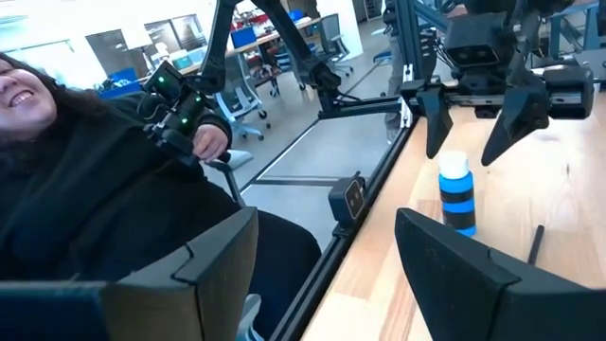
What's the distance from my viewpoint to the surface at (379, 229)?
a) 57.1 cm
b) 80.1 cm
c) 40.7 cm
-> c
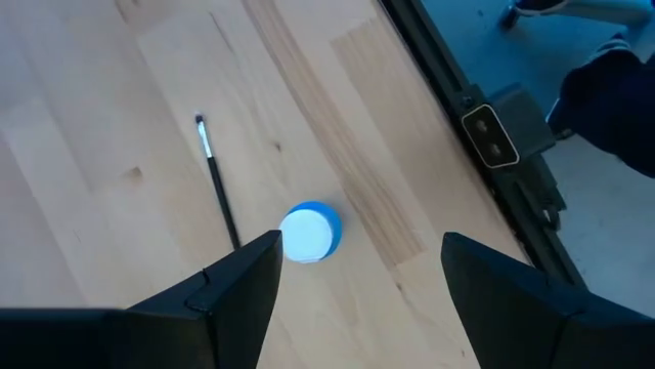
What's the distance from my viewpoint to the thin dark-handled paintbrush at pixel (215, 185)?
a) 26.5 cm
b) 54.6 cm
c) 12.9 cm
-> a
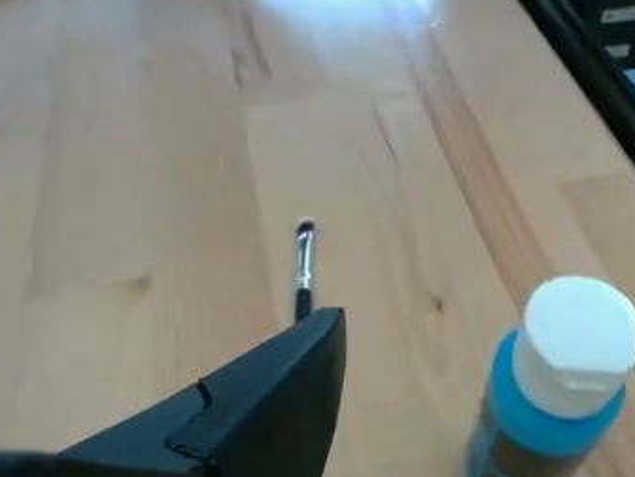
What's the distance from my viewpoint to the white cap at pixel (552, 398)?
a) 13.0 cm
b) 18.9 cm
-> a
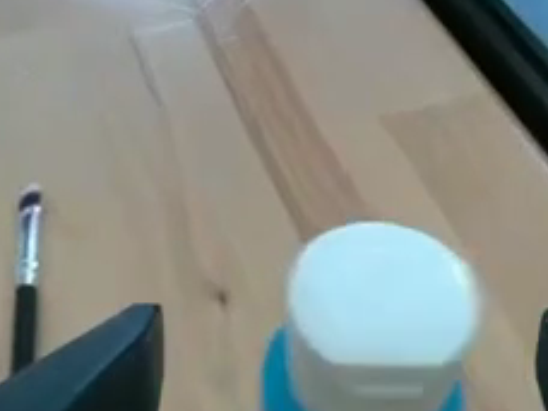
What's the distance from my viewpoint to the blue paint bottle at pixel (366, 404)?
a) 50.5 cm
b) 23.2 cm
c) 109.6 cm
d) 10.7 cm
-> d
